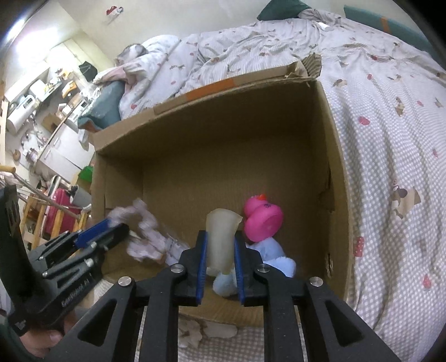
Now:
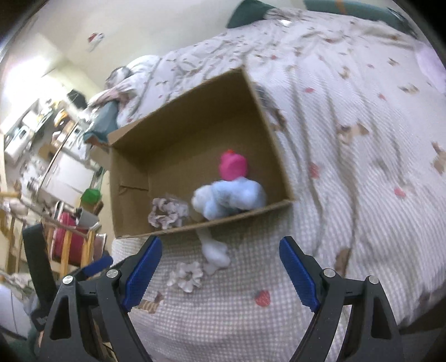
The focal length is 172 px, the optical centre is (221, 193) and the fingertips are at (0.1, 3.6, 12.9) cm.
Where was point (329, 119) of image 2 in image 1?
[385, 173]
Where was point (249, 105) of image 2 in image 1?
[296, 126]
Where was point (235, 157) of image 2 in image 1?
[271, 212]
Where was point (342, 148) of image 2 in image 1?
[393, 220]
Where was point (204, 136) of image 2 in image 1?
[225, 157]
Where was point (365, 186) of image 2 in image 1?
[403, 273]
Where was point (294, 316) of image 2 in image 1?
out of view
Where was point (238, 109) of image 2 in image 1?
[279, 128]
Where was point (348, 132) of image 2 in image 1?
[404, 199]
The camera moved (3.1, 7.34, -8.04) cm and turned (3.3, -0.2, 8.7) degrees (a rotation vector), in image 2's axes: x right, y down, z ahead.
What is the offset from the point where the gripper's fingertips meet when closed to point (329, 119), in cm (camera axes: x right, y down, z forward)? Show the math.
Match in image 1: (385, 173)
Lens distortion: too large to triangulate
Depth by eye ≈ 23.2 cm
Right of the camera ≈ 18.4 cm
Down from the camera ≈ -12.6 cm
From the fingertips = (right, down, depth) - fingertips = (18.4, -12.6, 23.2) - (0.1, 3.6, 12.9) = (18.3, -16.2, 10.3) cm
If I closed now, would that point be between the fingertips? no
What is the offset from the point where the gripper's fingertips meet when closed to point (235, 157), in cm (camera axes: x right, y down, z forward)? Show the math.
Match in image 1: (271, 212)
Lens distortion: small
Without the rotation = (271, 212) rotated by (-3.3, 0.2, -8.7) degrees = (275, 214)
Disparity in y = 214 - 157 = 57 px
Pixels from centre = 214 - 193 = 21 px
Depth = (focal length × move down - pixels from centre × move ahead) / disparity = (172 × 7.34 - 21 × (-8.04)) / 57 = (1262.48 - (-168.84)) / 57 = 1431.32 / 57 = 25.1 cm
Right of the camera = (x - centre x) × depth / focal length = (235 - 221) × 25.1 / 172 = 2.0 cm
Down from the camera = (y - centre y) × depth / focal length = (157 - 193) × 25.1 / 172 = -5.3 cm
From the fingertips = (right, down, depth) - fingertips = (2.0, -5.3, 25.1) - (0.1, 3.6, 12.9) = (1.9, -8.9, 12.2) cm
If I closed now, would that point be between the fingertips? no
